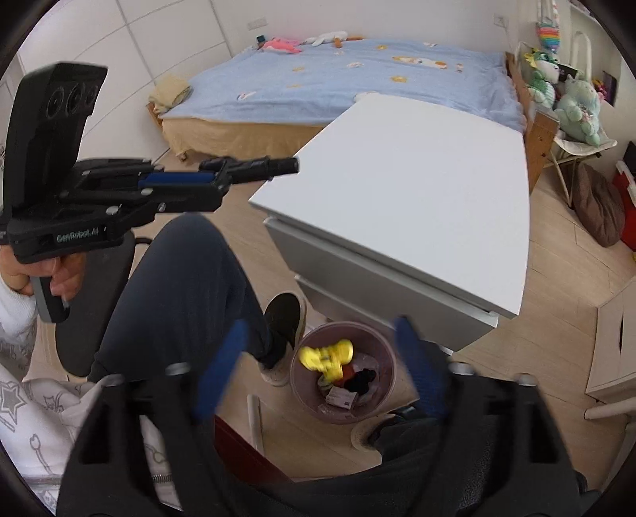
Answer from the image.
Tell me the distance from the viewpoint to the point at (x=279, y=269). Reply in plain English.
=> Measured from the camera, the point at (x=279, y=269) is 0.84 metres away.
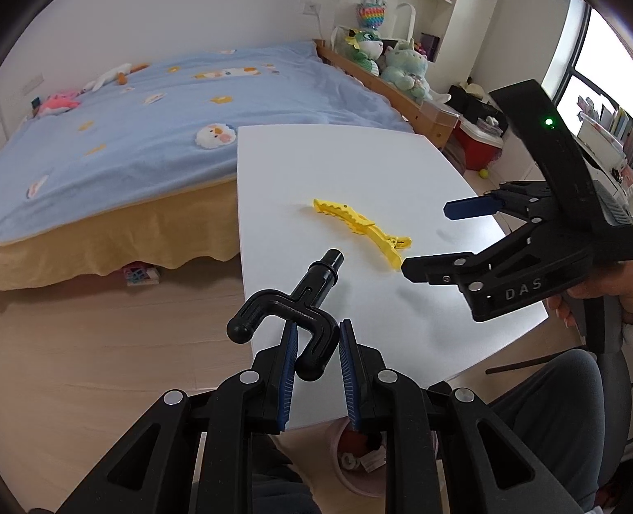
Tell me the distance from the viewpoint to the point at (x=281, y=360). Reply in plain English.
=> Measured from the camera, the point at (x=281, y=360) is 0.09 metres away.
